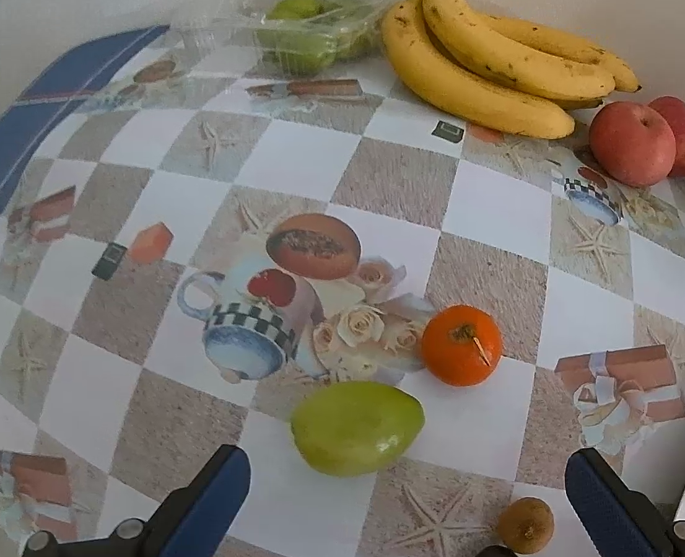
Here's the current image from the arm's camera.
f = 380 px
Input: From this vantage point, how far off is point (x=270, y=246)?
a: 21.3 centimetres
b: 12.1 centimetres
Output: a: 21.3 centimetres
Input: If I'm looking through this camera, how far away is point (x=550, y=249)?
a: 6.7 centimetres
b: 36.1 centimetres
c: 11.7 centimetres
d: 20.6 centimetres
Output: d: 20.6 centimetres
Input: Point (x=179, y=472) or point (x=141, y=166), farther from camera?
a: point (x=141, y=166)
b: point (x=179, y=472)
Output: a: point (x=141, y=166)
Input: Okay, point (x=474, y=89) versus point (x=139, y=337): which one's closer to the camera?
a: point (x=474, y=89)
b: point (x=139, y=337)
Output: b: point (x=139, y=337)
Input: Could you estimate how far point (x=376, y=305) is from the camera?
a: 69.5 centimetres
b: 19.4 centimetres
c: 36.7 centimetres
Output: b: 19.4 centimetres
Input: What's the straight distance from point (x=179, y=472) over to point (x=141, y=166)?
a: 7.6 centimetres
b: 21.0 centimetres
c: 12.6 centimetres
Output: b: 21.0 centimetres
Input: What's the as-the-crow-flies distance from point (x=376, y=305) to point (x=139, y=337)?
a: 13.3 centimetres
b: 3.3 centimetres
c: 1.7 centimetres
d: 6.7 centimetres
Output: a: 13.3 centimetres
